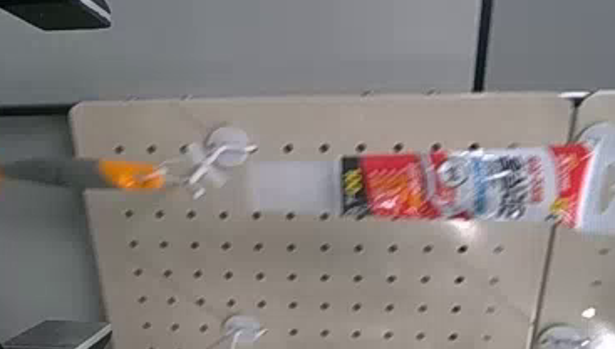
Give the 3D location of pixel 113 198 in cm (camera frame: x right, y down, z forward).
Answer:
(-17.2, 2.1, 31.4)

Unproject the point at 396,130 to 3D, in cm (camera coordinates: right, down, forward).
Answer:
(6.9, -3.4, 28.5)

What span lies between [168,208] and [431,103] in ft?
0.766

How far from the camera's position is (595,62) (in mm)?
314

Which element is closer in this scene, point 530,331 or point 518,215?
point 518,215

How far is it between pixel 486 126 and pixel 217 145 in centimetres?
21.1

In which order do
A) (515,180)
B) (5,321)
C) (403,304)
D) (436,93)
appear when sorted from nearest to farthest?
1. (515,180)
2. (436,93)
3. (403,304)
4. (5,321)

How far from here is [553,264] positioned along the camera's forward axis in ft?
1.006

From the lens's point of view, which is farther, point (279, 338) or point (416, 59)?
point (279, 338)

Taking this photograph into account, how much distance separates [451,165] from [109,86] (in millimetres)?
291

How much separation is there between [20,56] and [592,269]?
0.527 metres

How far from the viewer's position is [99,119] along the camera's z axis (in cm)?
29.7

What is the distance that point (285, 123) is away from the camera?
0.289 meters

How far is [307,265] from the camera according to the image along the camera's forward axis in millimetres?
319

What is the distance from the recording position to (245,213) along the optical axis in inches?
12.20

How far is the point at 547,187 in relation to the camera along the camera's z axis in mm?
192

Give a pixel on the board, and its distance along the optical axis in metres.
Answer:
(327, 284), 0.322 metres

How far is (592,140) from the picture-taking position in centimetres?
27.7
